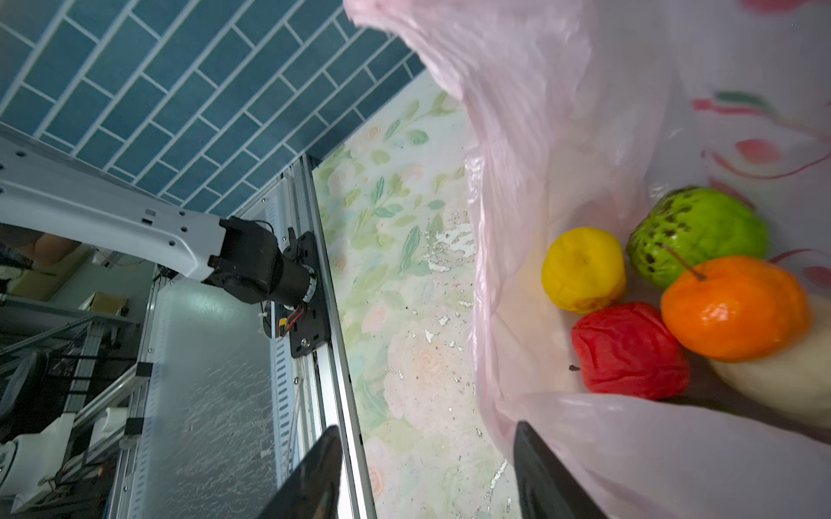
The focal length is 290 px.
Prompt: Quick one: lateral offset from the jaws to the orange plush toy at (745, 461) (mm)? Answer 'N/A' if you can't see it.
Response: N/A

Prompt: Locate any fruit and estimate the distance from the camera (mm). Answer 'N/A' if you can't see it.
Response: (733, 310), 159 mm

